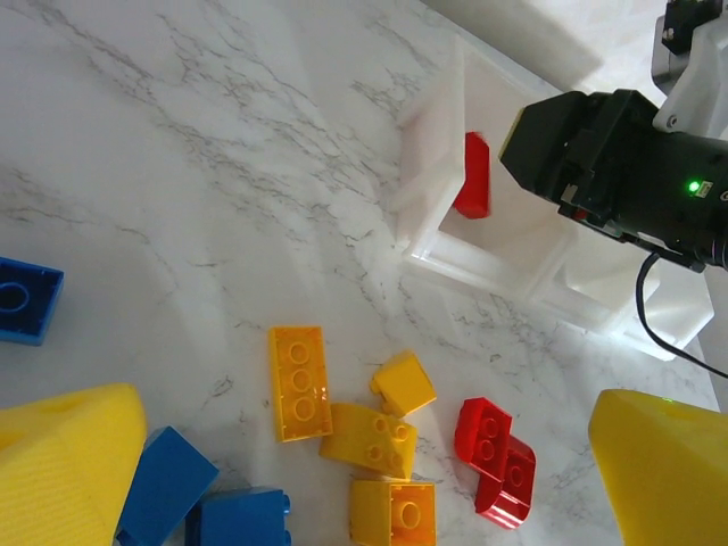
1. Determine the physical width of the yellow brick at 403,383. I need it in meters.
0.031 meters
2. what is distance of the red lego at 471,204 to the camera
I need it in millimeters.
The camera is 362 millimeters from the red lego at 471,204.
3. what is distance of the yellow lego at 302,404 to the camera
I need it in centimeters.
It's roughly 25.5 centimeters from the lens.
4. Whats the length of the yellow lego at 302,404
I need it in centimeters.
It measures roughly 6.2 centimeters.
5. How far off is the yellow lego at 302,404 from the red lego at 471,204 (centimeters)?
I get 20.9 centimeters.
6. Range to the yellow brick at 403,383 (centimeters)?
The depth is 28.3 centimeters.
